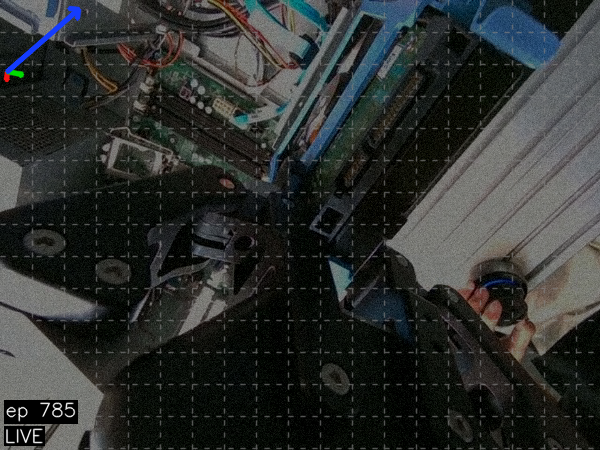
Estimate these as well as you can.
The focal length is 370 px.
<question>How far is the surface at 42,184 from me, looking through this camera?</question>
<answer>32.1 cm</answer>
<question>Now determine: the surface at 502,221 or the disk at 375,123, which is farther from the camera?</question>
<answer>the surface at 502,221</answer>
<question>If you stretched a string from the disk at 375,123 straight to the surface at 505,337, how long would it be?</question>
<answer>45.4 cm</answer>
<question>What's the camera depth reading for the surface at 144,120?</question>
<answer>39.8 cm</answer>
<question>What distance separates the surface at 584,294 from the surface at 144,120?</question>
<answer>78.2 cm</answer>
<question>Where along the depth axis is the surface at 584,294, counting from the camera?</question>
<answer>67.2 cm</answer>
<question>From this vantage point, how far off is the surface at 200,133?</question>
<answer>39.3 cm</answer>
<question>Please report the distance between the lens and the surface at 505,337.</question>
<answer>45.9 cm</answer>
